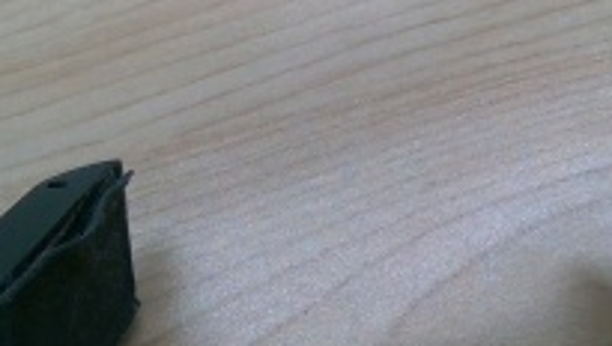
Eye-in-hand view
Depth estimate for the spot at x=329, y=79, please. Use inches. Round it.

I'd estimate 5 inches.

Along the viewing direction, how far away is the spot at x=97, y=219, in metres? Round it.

0.08 metres or so.

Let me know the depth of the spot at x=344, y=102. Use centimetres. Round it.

Estimated at 12 centimetres.

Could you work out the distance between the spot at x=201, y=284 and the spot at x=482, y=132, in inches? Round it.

Close to 2 inches.

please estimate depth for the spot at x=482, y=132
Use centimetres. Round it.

Approximately 12 centimetres.

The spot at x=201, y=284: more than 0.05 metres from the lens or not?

Yes

